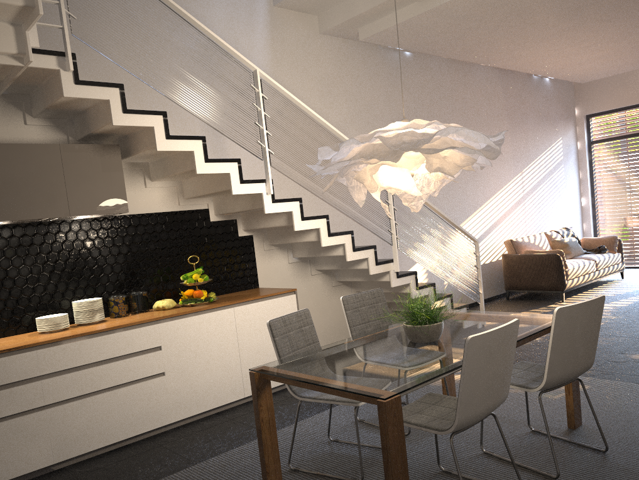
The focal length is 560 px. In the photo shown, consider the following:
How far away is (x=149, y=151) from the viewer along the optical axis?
14.2ft

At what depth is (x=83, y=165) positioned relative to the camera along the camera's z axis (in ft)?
13.7

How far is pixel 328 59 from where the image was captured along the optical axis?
21.0ft

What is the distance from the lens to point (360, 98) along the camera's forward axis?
6729mm

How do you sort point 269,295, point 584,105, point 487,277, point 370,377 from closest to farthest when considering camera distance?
point 370,377
point 269,295
point 487,277
point 584,105

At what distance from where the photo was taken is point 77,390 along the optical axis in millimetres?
3800

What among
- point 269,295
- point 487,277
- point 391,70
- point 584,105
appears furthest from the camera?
point 584,105

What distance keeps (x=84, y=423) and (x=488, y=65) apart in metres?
7.50

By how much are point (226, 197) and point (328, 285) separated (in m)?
1.73

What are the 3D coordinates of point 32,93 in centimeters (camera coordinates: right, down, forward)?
(-214, -109, 422)

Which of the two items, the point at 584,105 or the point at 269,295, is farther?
the point at 584,105

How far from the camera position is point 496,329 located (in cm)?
246

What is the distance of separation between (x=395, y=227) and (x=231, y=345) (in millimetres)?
2058

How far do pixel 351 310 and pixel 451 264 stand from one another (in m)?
2.49

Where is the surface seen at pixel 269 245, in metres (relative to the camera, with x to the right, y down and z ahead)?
(-0.51, 0.06, 5.69)

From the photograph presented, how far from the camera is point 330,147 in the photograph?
2968 mm

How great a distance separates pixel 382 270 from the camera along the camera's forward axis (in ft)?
18.1

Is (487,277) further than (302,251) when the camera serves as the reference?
Yes

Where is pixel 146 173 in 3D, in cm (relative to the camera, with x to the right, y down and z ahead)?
(-150, -57, 486)

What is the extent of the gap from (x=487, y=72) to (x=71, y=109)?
254 inches

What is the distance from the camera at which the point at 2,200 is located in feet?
12.5

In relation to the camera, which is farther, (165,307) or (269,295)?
(269,295)

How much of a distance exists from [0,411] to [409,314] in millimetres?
2652
